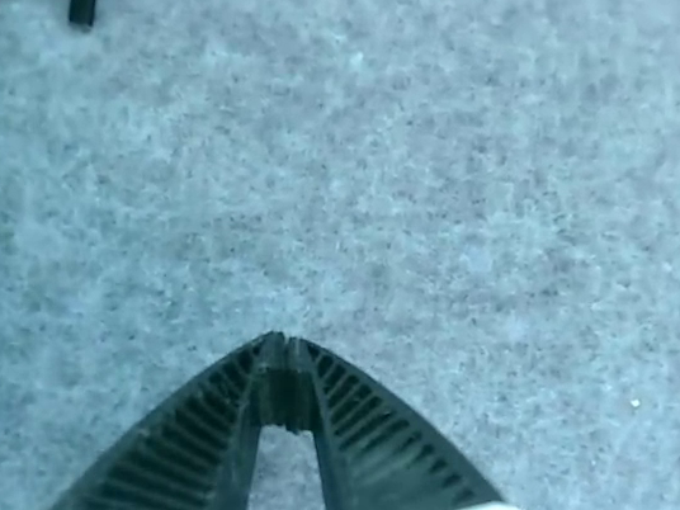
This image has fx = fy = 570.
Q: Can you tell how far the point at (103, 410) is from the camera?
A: 12.3 cm
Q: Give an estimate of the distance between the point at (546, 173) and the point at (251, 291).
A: 7.8 cm
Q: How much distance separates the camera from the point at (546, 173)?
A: 14.3 cm
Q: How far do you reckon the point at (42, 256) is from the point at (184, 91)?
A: 4.9 cm
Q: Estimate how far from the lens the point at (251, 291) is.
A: 12.9 cm
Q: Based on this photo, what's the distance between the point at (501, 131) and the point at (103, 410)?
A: 11.3 cm
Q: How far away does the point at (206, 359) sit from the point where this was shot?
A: 12.7 cm
